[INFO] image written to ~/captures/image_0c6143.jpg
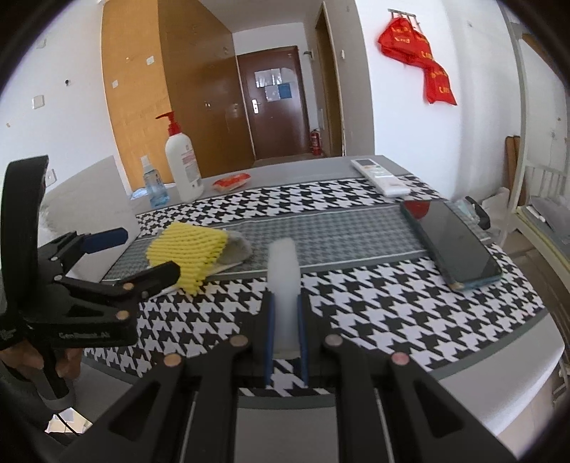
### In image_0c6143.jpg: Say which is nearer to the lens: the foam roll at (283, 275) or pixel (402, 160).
the foam roll at (283, 275)

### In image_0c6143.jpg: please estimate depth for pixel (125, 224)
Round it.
31 centimetres

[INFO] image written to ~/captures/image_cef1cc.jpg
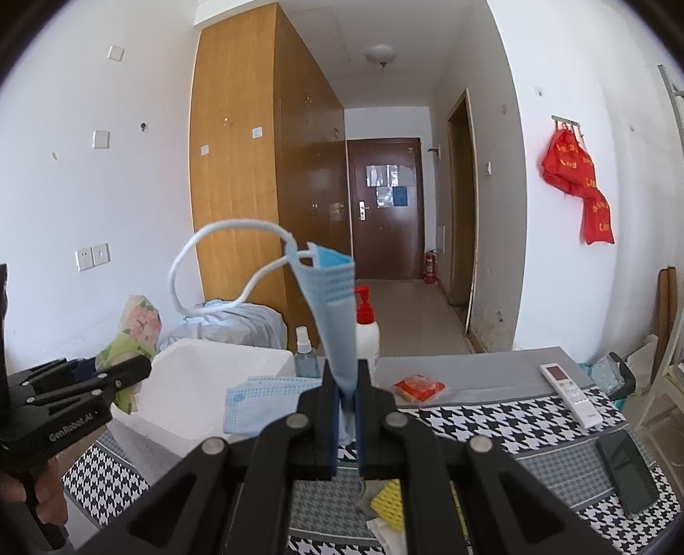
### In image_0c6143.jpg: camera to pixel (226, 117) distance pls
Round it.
229 centimetres

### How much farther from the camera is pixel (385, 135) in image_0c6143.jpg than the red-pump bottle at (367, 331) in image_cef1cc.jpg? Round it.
74 centimetres

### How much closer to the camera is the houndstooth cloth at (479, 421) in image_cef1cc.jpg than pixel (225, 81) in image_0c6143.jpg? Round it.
186 centimetres

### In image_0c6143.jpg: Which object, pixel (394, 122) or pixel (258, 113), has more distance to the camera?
pixel (258, 113)

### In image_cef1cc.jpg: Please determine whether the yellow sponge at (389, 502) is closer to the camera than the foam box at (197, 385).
yes

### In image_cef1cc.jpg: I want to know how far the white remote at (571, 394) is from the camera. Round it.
32 centimetres

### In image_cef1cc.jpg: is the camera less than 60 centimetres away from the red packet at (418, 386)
yes

